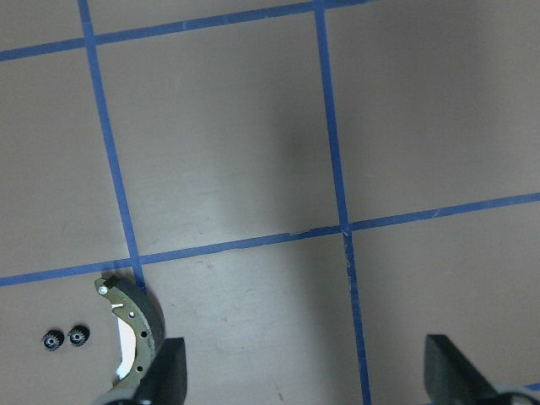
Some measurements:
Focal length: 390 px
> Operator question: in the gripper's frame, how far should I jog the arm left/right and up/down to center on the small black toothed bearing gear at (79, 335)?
It's 23.2 centimetres left and 12.2 centimetres down in the gripper's frame.
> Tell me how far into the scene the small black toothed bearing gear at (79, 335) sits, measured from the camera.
About 44.2 centimetres from the camera.
